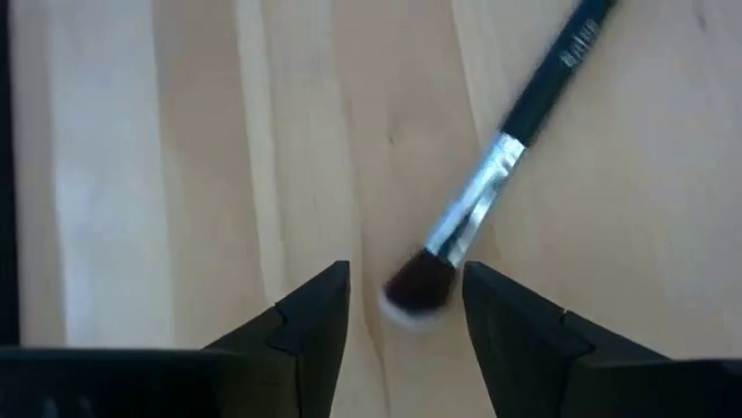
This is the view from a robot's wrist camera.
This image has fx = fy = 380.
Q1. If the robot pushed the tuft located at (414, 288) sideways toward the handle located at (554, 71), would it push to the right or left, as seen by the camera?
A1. right

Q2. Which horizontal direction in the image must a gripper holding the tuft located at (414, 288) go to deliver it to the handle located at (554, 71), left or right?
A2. right

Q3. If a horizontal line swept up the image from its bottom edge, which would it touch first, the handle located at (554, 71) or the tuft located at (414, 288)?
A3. the tuft

